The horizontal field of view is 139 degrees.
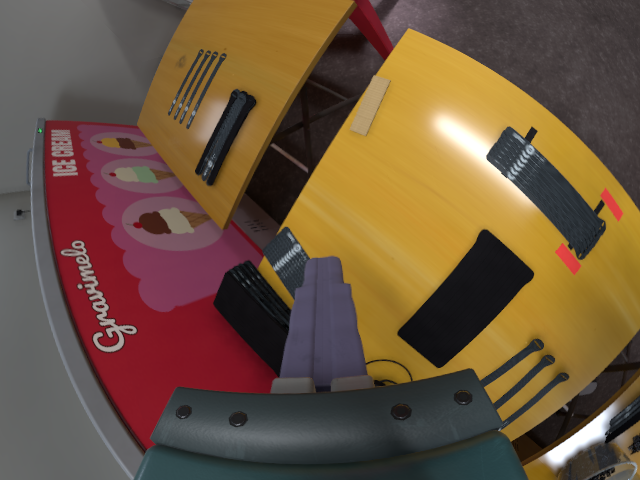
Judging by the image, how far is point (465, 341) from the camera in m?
0.325

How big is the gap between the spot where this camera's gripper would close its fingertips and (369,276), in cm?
23.5

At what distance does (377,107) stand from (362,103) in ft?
0.080

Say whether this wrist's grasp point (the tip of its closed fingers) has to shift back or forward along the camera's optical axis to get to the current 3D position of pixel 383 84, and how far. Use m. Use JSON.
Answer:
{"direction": "forward", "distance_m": 0.162}

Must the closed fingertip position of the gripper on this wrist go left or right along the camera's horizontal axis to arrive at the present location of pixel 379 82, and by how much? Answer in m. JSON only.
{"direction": "right", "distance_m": 0.084}

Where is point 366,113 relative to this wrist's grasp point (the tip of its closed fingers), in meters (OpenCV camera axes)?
(0.065, -0.203, 0.182)

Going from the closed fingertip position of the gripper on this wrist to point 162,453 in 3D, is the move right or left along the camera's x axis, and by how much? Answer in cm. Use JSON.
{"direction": "left", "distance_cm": 3.7}

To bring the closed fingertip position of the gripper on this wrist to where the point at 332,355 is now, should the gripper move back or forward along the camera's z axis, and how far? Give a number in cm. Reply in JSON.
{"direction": "back", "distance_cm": 8.6}

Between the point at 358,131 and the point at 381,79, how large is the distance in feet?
0.293

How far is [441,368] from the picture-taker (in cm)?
34.9

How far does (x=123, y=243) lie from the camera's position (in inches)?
19.39

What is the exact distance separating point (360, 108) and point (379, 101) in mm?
31

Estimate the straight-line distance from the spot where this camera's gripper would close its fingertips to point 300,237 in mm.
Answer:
272

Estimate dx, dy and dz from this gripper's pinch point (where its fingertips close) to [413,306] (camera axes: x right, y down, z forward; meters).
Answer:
(0.135, 0.079, 0.194)

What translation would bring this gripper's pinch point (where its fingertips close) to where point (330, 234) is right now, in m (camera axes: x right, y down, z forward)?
(0.014, -0.027, 0.242)

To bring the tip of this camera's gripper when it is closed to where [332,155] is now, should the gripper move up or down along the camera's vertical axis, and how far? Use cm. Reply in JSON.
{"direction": "up", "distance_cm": 14.8}

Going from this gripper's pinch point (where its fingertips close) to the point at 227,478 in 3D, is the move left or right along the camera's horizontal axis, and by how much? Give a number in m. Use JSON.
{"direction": "left", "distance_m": 0.020}

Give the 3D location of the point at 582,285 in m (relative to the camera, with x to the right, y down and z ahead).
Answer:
(0.367, 0.064, 0.232)

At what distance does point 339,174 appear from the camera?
387 millimetres

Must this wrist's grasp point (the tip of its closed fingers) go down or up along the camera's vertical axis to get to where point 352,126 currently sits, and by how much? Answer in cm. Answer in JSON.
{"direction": "up", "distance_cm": 18.6}
